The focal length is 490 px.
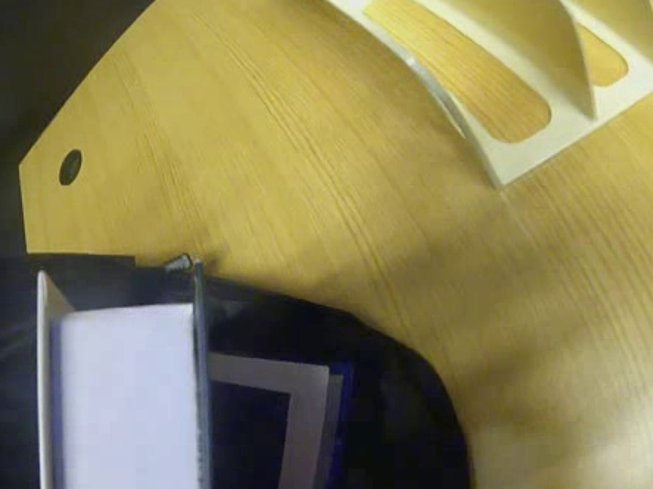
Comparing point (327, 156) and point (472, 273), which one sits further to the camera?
point (327, 156)

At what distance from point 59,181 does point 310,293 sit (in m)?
0.393

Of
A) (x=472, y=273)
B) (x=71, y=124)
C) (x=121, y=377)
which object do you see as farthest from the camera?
(x=71, y=124)

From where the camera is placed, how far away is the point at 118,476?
86 mm

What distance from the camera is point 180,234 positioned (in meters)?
0.388

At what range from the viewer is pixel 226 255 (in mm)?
359

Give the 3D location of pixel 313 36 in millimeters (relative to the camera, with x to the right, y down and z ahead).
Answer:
(9, -196, 368)

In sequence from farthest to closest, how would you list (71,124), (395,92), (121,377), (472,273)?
(71,124)
(395,92)
(472,273)
(121,377)

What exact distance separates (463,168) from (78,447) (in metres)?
0.268

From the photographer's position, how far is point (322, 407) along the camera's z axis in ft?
0.840

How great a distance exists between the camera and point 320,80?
13.97 inches

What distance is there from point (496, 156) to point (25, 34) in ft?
1.673

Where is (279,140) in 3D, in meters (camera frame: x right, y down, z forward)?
(-0.031, -0.090, 0.361)

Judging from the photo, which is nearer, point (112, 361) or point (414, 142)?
point (112, 361)

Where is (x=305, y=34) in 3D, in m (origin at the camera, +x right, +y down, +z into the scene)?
(0.003, -0.201, 0.373)

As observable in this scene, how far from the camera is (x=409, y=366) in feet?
0.861

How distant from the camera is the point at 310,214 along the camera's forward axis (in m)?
0.333

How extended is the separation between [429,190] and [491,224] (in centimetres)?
4.6

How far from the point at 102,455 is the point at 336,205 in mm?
257

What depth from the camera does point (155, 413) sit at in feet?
0.312

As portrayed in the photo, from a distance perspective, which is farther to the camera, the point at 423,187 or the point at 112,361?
the point at 423,187

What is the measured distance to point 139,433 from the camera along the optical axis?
0.301 ft

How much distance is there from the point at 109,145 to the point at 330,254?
1.026 feet
